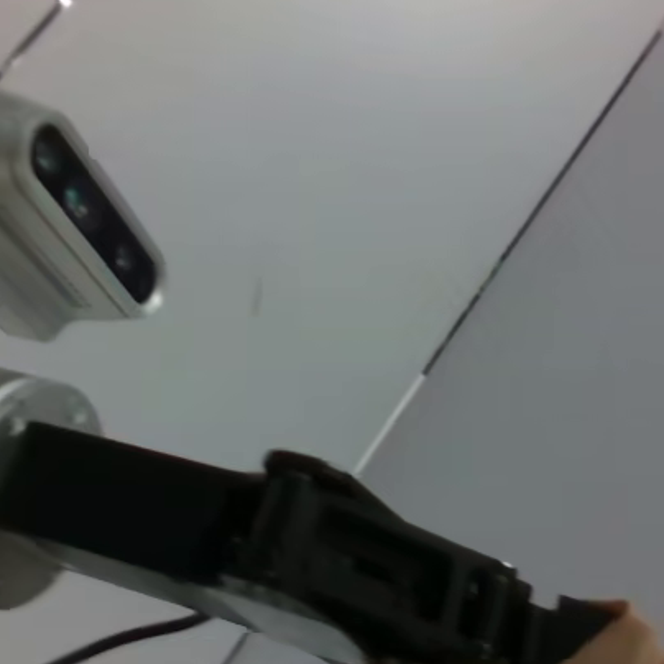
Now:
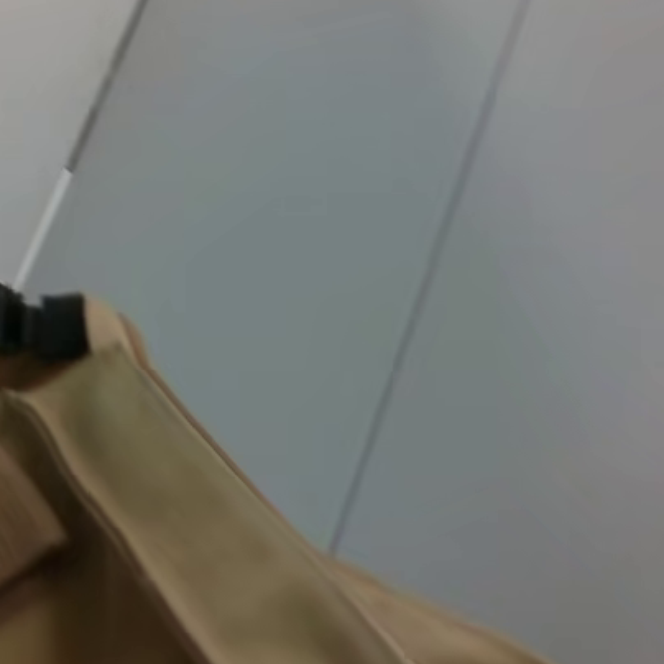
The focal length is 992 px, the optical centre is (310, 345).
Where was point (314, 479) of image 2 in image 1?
out of view
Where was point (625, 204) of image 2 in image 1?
out of view
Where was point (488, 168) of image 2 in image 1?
out of view
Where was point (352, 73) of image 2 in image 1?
out of view
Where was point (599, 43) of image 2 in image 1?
out of view
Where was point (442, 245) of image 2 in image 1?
out of view
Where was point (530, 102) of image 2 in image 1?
out of view
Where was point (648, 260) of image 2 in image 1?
out of view
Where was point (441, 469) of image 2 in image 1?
out of view
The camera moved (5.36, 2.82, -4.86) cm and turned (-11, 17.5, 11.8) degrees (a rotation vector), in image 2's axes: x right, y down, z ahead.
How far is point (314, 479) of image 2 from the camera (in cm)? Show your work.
In image 1: out of view, so can't triangulate
Depth by eye: about 60.9 cm
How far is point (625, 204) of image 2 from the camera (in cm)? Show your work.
In image 1: out of view, so can't triangulate
Depth by eye: about 56.3 cm
